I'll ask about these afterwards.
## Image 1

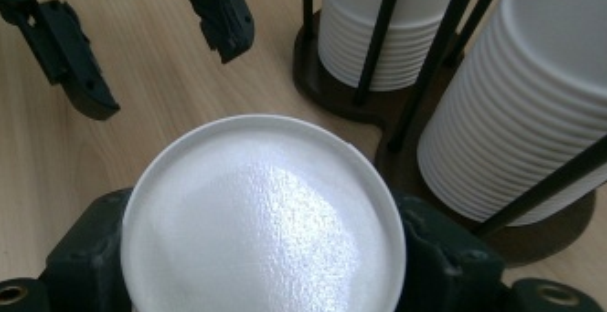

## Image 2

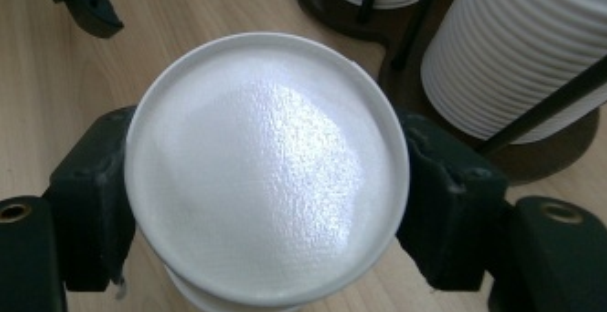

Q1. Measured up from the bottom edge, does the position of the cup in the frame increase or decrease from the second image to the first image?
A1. decrease

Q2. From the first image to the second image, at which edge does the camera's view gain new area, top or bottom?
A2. bottom

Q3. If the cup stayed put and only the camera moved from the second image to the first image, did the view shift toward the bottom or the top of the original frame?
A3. the top

